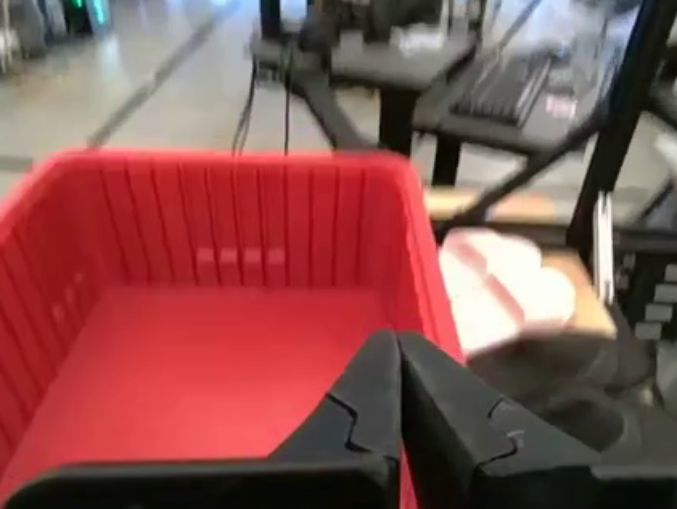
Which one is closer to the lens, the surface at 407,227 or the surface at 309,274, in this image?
the surface at 407,227
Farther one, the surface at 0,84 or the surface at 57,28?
the surface at 57,28
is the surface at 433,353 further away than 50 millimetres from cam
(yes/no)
yes
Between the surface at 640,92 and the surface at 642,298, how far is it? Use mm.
~362 millimetres
